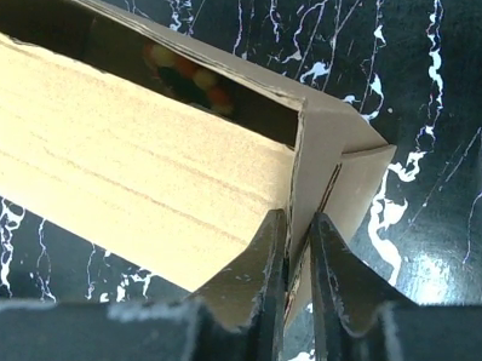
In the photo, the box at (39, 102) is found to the left of the gripper.
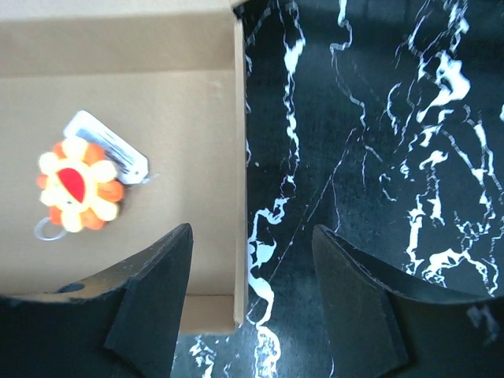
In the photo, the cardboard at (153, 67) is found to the left of the gripper.
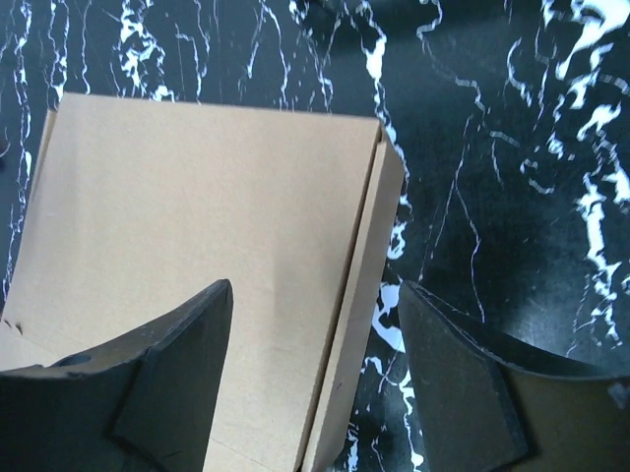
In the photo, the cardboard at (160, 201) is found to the left of the gripper.
